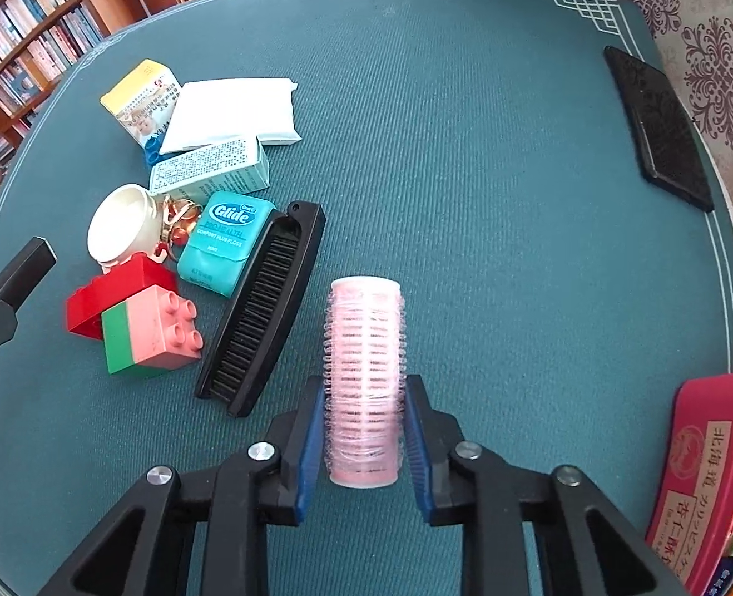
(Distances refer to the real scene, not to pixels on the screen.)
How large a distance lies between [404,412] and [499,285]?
0.079 metres

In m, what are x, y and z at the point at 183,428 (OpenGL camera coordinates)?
(-0.089, -0.064, -0.141)

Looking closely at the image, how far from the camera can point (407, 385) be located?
0.103 m

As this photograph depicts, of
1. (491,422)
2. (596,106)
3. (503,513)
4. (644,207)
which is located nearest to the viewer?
(503,513)

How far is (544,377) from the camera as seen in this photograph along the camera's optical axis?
135mm

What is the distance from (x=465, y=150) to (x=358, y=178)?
0.201 feet

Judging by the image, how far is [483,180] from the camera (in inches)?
6.43

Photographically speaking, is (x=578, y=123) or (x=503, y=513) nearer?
(x=503, y=513)

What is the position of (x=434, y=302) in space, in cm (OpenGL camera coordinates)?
(3.0, -0.2, -14.9)

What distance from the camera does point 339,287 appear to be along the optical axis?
0.115 m

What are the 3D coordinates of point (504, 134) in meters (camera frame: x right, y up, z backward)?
(0.081, 0.095, -0.171)

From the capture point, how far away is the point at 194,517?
2.43 inches

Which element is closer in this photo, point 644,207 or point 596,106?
point 644,207

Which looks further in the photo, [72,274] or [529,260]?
[72,274]

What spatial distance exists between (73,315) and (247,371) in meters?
0.106

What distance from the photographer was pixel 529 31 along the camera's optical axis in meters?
0.202

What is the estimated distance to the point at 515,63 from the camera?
190 millimetres

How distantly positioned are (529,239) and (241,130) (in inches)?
6.24

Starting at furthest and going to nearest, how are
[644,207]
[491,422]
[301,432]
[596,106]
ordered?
[596,106] > [644,207] > [491,422] > [301,432]

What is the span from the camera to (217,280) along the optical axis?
14.4cm

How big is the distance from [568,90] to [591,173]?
0.079 metres

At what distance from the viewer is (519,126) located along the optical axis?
0.172m

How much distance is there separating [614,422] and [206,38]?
428 millimetres
